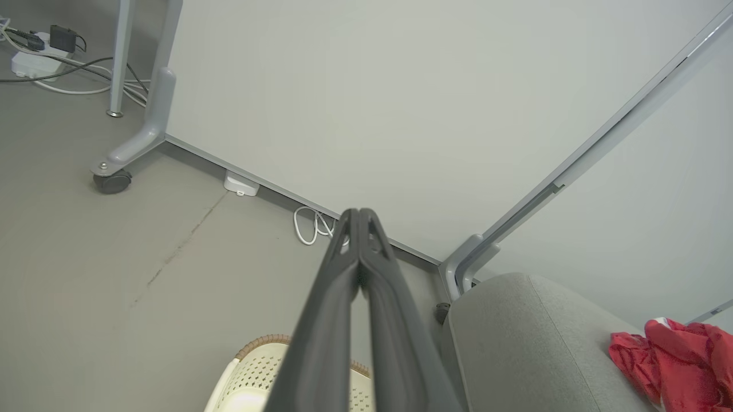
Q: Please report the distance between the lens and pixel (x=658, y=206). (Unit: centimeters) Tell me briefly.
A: 80.3 centimeters or so.
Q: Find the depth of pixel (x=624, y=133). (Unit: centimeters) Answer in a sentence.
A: Pixel (x=624, y=133) sits about 68.5 centimeters away.
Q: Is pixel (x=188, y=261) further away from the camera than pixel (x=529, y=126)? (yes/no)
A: no
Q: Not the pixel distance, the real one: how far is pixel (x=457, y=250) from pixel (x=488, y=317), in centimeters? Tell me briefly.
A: Straight line: 33.3 centimeters.
